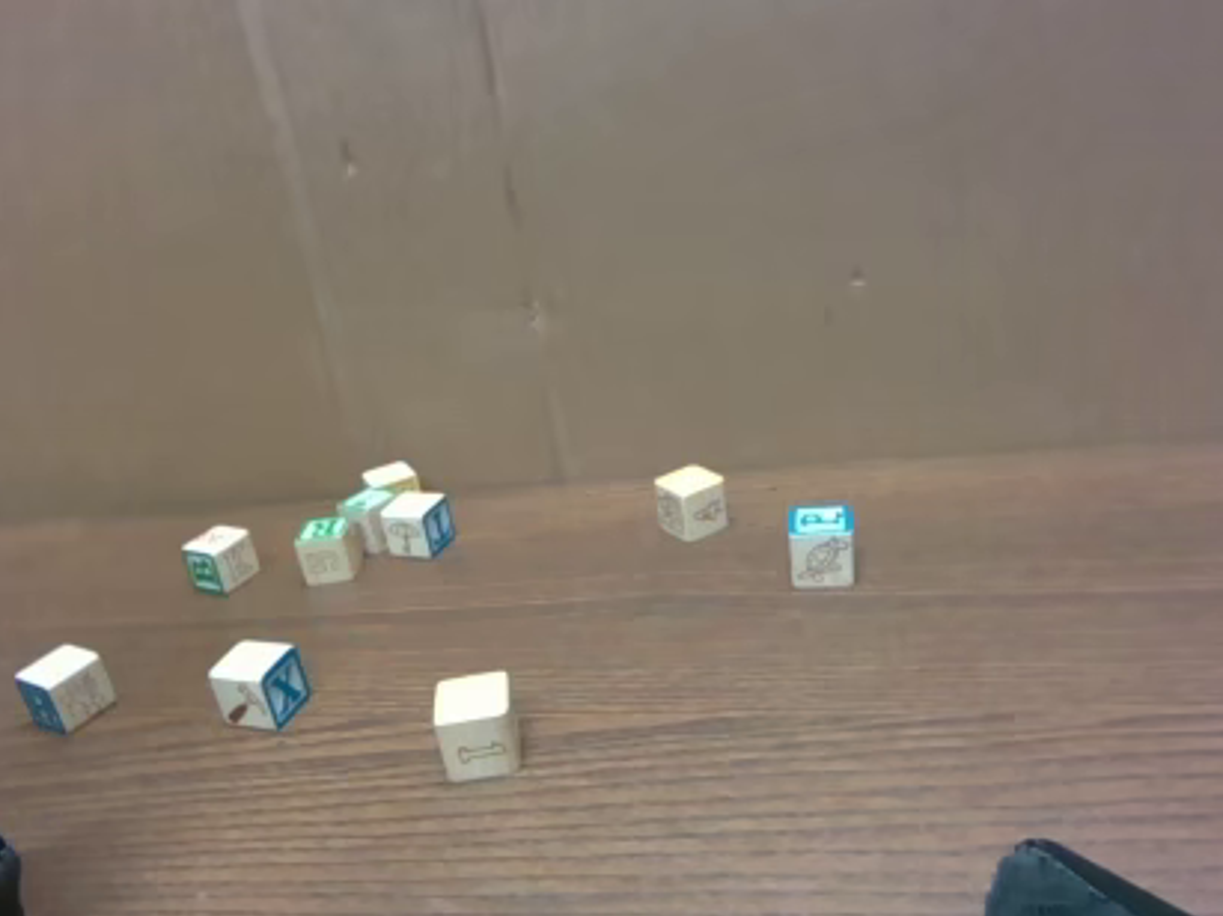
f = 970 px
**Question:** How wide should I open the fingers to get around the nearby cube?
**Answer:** 3.2 centimeters.

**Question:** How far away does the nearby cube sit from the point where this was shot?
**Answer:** 38.8 centimeters.

